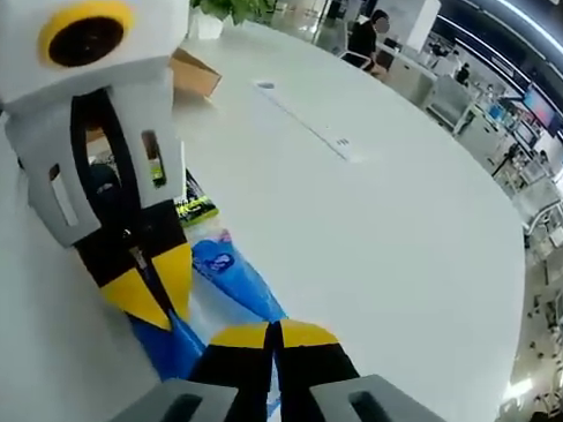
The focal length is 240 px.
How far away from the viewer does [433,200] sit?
0.361 metres

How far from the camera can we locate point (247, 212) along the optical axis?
0.800 ft

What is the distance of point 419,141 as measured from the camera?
51.2 centimetres

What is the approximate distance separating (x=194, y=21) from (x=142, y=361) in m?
0.877

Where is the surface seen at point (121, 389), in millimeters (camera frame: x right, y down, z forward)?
(-114, 130, 111)

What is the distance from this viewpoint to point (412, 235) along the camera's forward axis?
0.289m

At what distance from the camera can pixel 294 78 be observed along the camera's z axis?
534mm

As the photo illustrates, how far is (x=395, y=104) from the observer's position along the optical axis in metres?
0.652

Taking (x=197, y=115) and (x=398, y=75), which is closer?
(x=197, y=115)

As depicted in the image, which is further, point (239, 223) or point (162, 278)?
point (239, 223)

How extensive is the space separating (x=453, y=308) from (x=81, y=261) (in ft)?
1.345

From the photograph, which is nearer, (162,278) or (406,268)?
(162,278)

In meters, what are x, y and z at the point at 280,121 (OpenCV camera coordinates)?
(0.000, -0.145, 0.376)

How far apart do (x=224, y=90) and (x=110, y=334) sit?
0.423 meters

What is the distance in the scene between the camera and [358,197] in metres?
0.304

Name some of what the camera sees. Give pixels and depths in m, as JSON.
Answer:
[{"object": "brown shoe box", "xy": [196, 72], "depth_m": 0.289}, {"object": "thin flat strip", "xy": [306, 126], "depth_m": 0.388}]

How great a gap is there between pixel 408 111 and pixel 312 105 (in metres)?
0.425

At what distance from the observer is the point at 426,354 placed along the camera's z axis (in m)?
0.187
